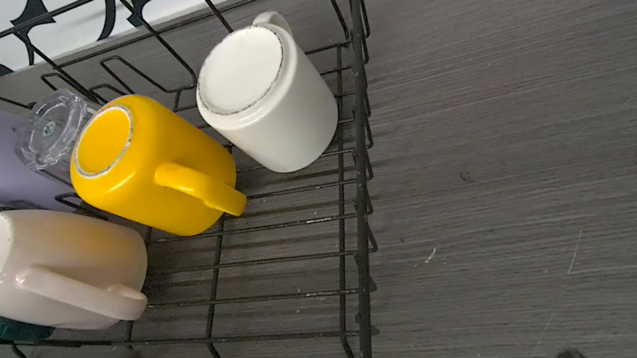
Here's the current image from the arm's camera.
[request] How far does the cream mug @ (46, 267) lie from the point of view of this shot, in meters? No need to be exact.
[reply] roughly 0.28 meters
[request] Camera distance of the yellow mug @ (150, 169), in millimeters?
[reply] roughly 278 millimeters
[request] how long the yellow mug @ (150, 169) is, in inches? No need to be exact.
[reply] roughly 5 inches
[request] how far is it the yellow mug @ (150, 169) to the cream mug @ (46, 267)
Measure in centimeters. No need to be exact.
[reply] roughly 10 centimeters
